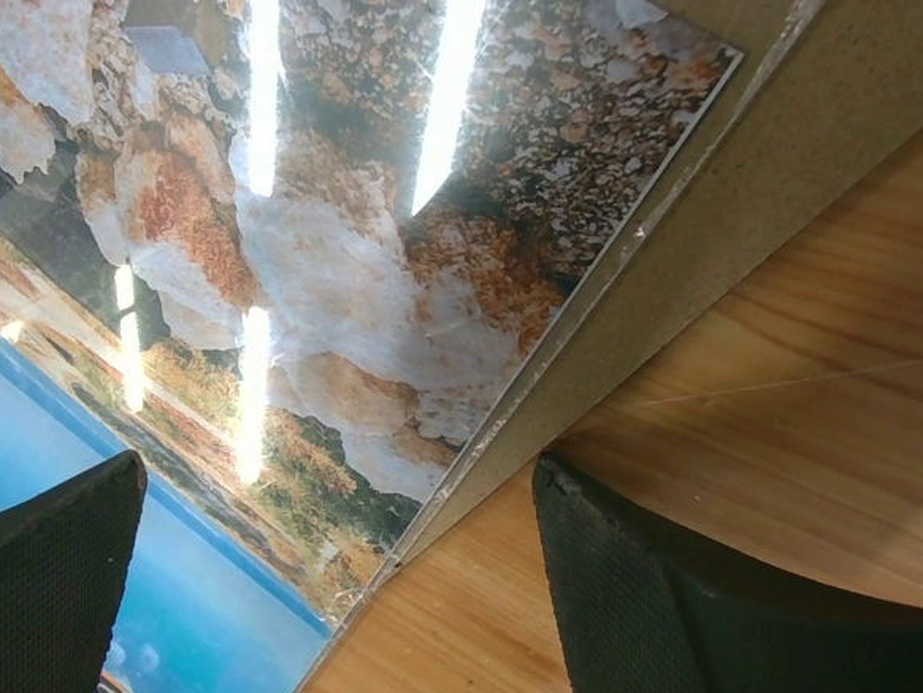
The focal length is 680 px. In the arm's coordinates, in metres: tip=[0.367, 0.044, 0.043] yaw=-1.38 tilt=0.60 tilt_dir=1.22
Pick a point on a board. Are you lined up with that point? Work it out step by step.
Board: pixel (811, 113)
Going straight down, the gripper lands at: (381, 420)
Offset right in the picture ≈ 0.067 m
Offset up in the picture ≈ 0.077 m
Picture right, in the arm's axes = (cos(yaw), sin(yaw)) = (cos(-1.38), sin(-1.38)) = (0.190, -0.982)
Picture up, in the arm's axes = (-sin(yaw), cos(yaw)) = (0.982, 0.190)
Move = offset right × picture right + offset up × picture up = 0.067 × (0.190, -0.982) + 0.077 × (0.982, 0.190) = (0.088, -0.051) m
Target = tip + move = (0.367, 0.044) + (0.088, -0.051) = (0.455, -0.007) m
Distance to move = √(0.088² + (-0.051)²) = 0.102 m
Lined up (within 0.02 m)? 0.102 ≥ 0.02, so no
